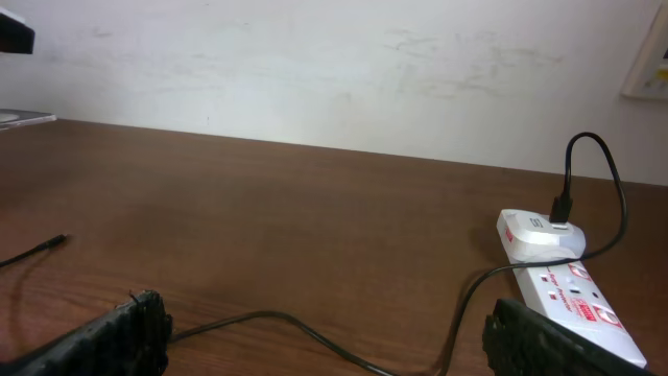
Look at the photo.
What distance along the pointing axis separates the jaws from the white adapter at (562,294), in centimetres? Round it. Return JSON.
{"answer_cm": 16}
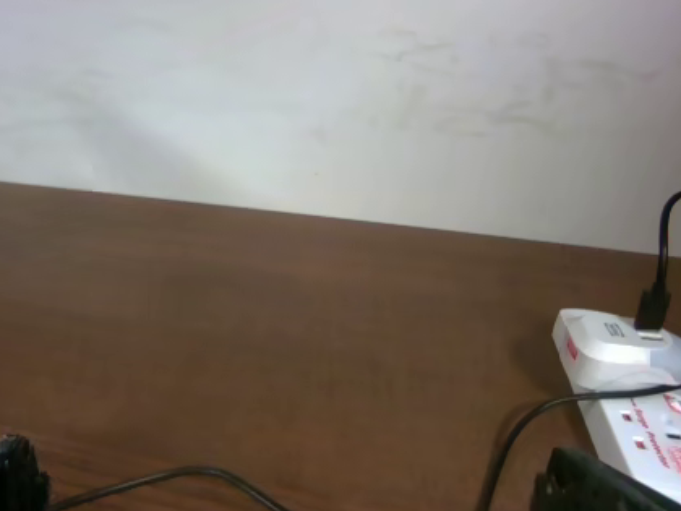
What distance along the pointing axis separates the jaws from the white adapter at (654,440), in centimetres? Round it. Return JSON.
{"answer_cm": 16}
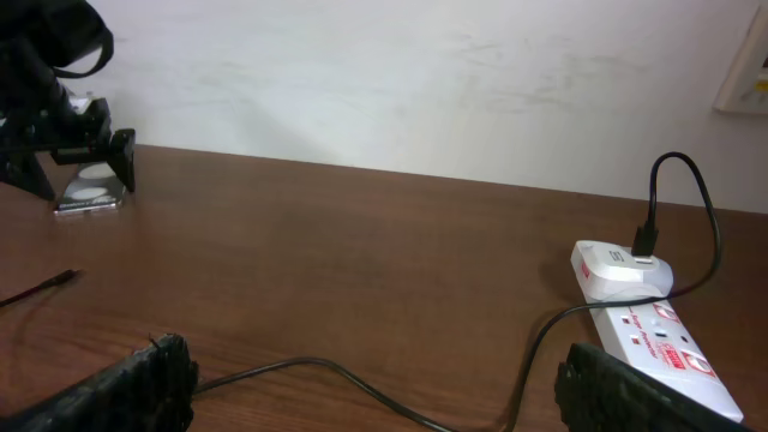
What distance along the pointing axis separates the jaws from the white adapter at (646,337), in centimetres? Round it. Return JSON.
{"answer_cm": 16}
